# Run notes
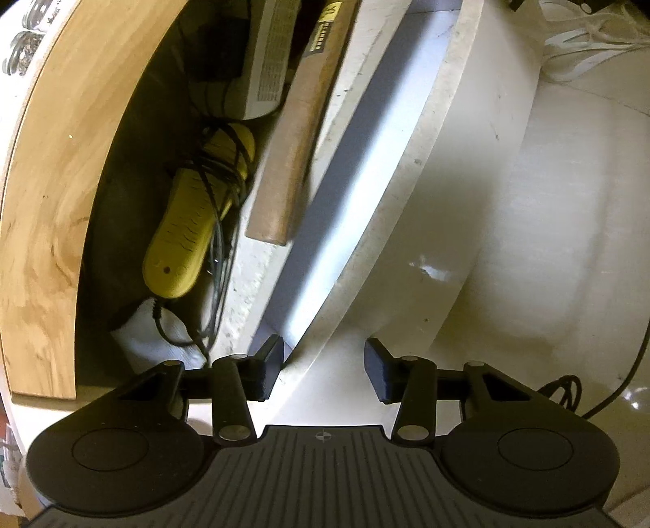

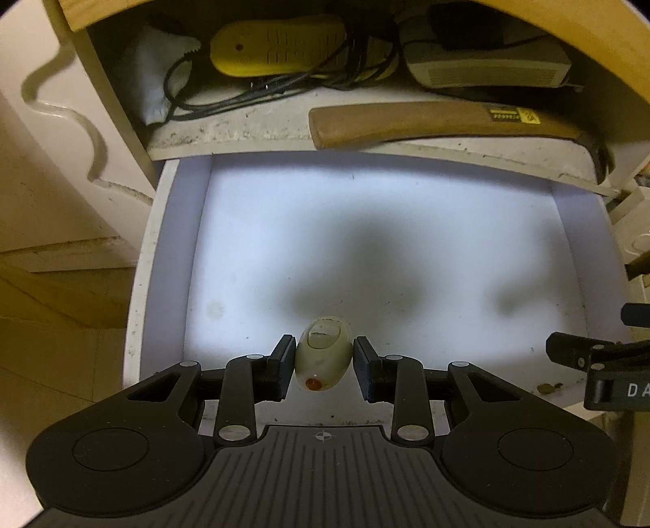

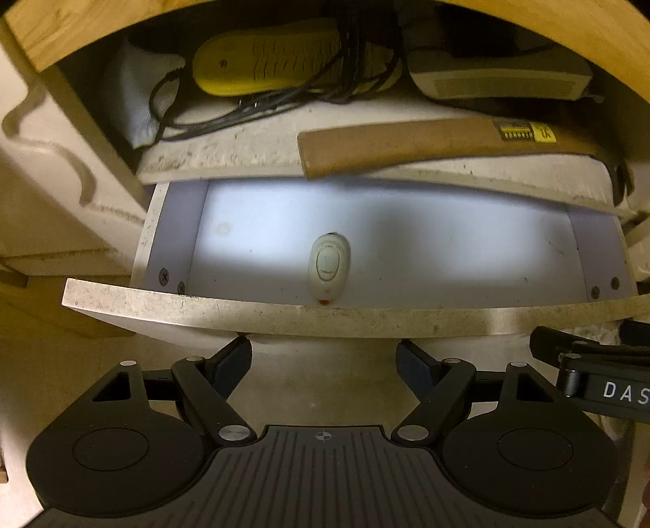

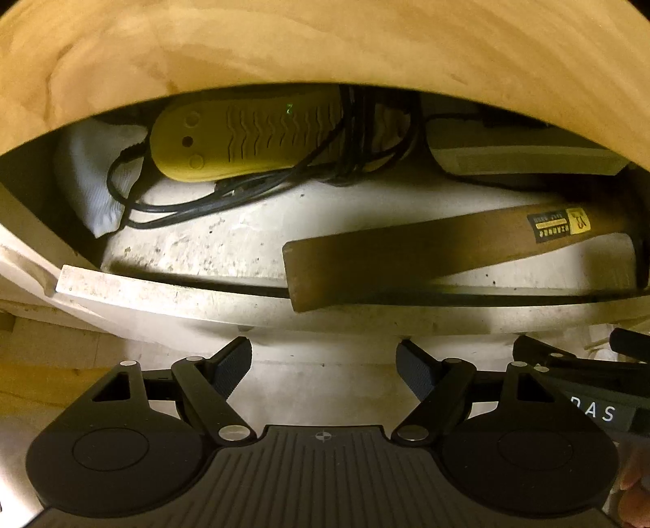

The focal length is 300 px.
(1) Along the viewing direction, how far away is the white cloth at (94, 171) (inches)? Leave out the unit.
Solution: 4.9
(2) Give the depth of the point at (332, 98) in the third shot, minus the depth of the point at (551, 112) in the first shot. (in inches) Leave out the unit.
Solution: -1.5
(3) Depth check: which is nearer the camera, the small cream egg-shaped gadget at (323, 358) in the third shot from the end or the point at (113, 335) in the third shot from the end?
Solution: small cream egg-shaped gadget at (323, 358) in the third shot from the end
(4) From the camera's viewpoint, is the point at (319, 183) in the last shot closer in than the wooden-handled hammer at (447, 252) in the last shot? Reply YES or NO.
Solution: NO
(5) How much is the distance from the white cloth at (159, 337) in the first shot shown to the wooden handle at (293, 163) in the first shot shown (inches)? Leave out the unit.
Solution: 6.5
